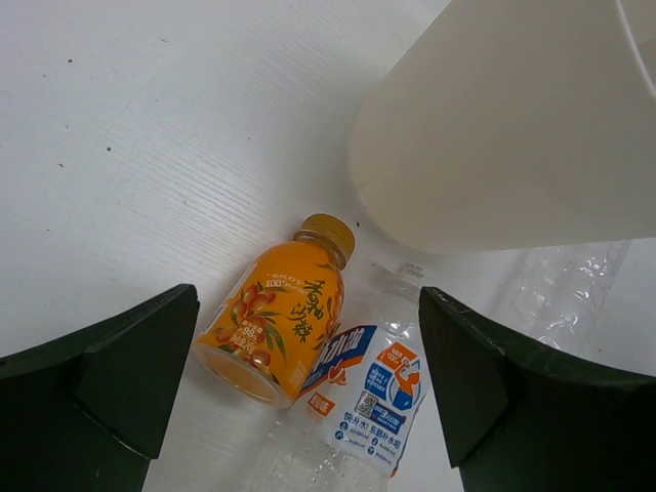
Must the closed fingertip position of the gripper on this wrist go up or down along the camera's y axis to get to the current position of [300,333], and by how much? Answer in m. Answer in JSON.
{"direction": "down", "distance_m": 0.027}

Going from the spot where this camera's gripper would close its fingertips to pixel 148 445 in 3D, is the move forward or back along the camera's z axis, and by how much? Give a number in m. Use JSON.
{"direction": "back", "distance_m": 0.039}

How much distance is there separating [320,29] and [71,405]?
0.33m

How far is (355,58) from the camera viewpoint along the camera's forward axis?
33.5cm

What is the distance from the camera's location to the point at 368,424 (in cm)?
22.6

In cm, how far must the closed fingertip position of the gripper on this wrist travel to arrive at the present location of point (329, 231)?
11.6

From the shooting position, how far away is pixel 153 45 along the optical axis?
0.891ft

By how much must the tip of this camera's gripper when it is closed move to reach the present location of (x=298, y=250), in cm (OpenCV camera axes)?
(-0.7, -1.6, 9.0)

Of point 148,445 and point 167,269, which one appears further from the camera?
point 167,269

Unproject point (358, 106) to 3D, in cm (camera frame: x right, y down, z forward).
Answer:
(3.1, -11.8, 33.0)

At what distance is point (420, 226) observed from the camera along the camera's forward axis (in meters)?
0.29

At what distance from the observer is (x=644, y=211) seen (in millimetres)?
164

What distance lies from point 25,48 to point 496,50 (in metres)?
0.27

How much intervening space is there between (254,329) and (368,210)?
0.15 meters

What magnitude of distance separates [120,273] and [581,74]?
9.88 inches

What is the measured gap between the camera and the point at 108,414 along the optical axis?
91 mm

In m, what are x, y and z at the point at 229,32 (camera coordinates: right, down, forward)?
(-0.067, -0.161, 0.294)

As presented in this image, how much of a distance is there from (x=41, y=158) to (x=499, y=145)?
0.25 m

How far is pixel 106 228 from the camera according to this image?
0.805 feet

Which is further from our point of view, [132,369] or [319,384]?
[319,384]

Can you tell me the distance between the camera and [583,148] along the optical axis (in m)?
0.16

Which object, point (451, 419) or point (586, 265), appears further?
point (586, 265)

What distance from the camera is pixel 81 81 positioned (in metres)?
0.25

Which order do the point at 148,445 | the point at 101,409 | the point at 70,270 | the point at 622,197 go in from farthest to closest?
the point at 70,270
the point at 622,197
the point at 148,445
the point at 101,409

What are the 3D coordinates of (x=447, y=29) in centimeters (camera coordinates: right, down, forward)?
(6.5, -11.3, 20.5)

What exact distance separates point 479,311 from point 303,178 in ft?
0.63

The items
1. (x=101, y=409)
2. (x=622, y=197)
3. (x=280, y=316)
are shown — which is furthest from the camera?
(x=280, y=316)
